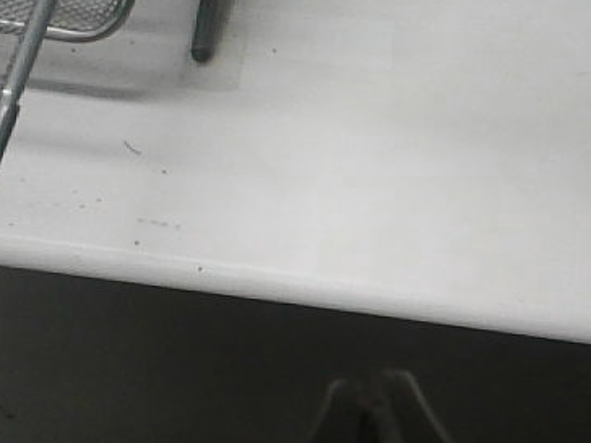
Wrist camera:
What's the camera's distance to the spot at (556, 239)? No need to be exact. Roughly 362 millimeters.
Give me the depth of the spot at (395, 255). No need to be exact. Roughly 364 millimeters.
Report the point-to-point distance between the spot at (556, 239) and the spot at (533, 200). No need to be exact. Roughly 22 millimeters.
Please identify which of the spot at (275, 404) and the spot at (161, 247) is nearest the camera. The spot at (161, 247).
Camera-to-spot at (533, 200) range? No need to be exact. Roughly 370 millimeters.
